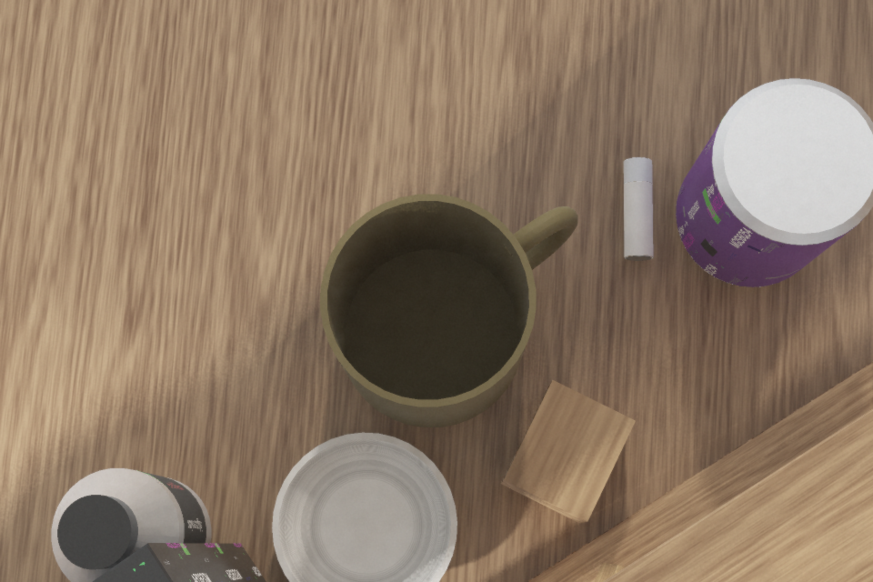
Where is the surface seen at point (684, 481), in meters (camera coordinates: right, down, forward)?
(0.121, 0.093, 0.692)

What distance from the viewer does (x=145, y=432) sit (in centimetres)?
70.1

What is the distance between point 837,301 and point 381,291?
227mm

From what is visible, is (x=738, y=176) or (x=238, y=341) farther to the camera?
(x=238, y=341)

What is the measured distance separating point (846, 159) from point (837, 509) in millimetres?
220

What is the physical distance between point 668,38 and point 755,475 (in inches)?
8.93

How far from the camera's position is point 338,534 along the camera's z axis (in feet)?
2.255

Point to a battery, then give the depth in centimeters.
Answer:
(637, 209), 70.3 centimeters

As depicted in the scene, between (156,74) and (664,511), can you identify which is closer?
(664,511)

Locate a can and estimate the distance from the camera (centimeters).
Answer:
[777,183], 60.7 centimeters

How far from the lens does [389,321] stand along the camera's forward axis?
70.5 centimetres

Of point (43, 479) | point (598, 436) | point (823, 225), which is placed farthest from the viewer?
point (43, 479)

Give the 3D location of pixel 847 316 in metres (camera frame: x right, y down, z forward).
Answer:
(0.204, 0.012, 0.707)

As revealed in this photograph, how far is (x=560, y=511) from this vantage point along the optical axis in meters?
0.674

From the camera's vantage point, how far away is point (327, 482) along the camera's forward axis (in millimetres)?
689

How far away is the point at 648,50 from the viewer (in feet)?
2.404

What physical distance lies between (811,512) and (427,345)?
0.298 metres

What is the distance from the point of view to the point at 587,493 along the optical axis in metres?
0.650

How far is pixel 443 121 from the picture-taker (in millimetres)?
727
